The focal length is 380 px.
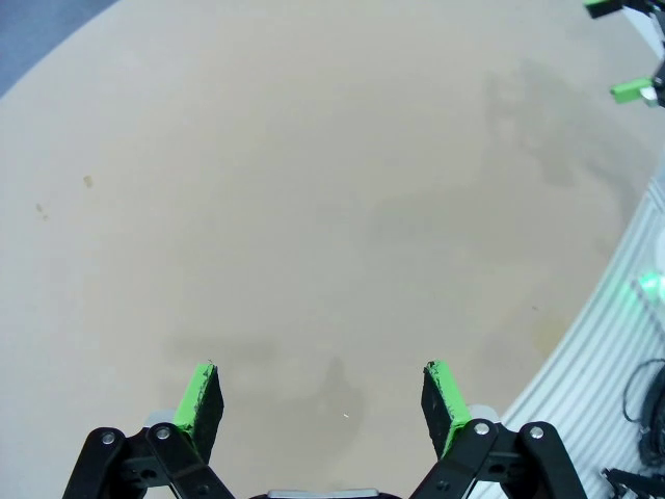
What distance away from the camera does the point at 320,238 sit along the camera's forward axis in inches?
12.19

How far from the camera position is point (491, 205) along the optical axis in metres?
0.336

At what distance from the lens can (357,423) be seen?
291 mm

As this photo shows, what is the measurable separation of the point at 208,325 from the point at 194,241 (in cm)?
6.9

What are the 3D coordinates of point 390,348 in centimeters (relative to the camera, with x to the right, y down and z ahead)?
(5.5, 7.6, 30.4)

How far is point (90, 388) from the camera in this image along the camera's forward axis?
26.5cm

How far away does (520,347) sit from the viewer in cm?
32.0

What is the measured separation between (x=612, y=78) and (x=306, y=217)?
0.543 m

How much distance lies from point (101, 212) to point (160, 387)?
6.23 inches

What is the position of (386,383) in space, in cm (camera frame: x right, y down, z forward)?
(5.1, 10.4, 29.9)

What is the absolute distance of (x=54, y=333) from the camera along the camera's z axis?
26.6 centimetres

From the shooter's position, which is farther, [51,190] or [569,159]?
[569,159]

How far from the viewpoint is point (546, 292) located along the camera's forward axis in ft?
1.094

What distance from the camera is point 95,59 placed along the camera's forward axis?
309mm

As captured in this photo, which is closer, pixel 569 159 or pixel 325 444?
pixel 325 444

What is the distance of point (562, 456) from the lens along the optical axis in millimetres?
76

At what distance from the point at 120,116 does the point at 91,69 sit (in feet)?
0.265

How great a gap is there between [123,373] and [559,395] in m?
0.562

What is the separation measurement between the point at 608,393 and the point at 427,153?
515mm

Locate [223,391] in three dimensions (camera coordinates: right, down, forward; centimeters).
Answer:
(-8.0, 10.7, 28.2)
